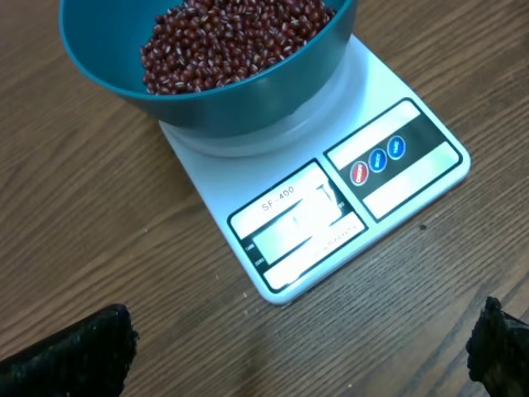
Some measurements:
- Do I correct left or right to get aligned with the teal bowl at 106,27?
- It's left for the teal bowl at 106,27.
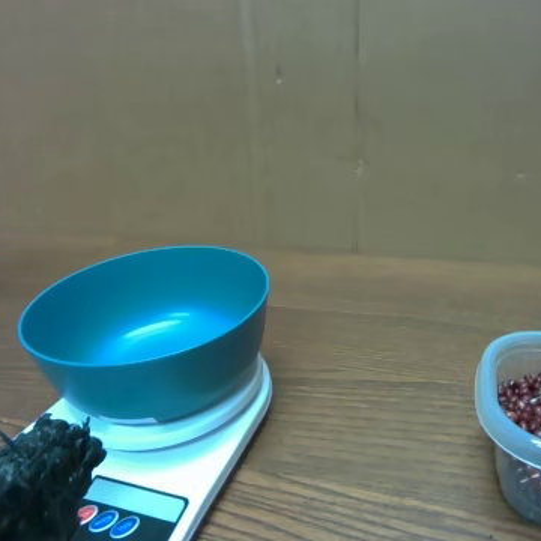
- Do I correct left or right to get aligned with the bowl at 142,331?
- It's left for the bowl at 142,331.
